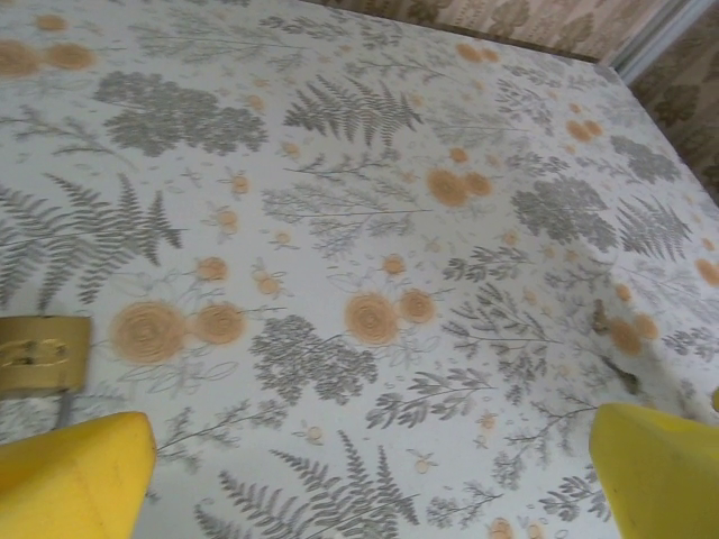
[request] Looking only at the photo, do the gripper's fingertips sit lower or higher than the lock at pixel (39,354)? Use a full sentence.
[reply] In the photo, the gripper's fingertips appear lower than the lock at pixel (39,354).
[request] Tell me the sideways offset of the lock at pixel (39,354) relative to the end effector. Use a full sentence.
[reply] I need to move sideways to line up with the lock at pixel (39,354), and the move is 166 millimetres left.
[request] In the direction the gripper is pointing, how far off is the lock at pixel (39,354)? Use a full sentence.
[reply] Looking down the gripper's axis, the fingertips are behind the lock at pixel (39,354) by 108 millimetres.
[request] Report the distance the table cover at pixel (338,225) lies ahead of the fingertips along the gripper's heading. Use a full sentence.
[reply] The table cover at pixel (338,225) lies ahead of the gripper tips, along the gripper axis, by 264 millimetres.
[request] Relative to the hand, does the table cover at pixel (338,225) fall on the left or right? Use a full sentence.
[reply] Relative to the gripper, the table cover at pixel (338,225) is on the left.
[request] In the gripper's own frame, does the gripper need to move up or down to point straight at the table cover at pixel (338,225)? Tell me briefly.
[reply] You'd move down.
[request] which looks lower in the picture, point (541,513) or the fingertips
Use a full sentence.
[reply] Point (541,513) is lower in the picture.
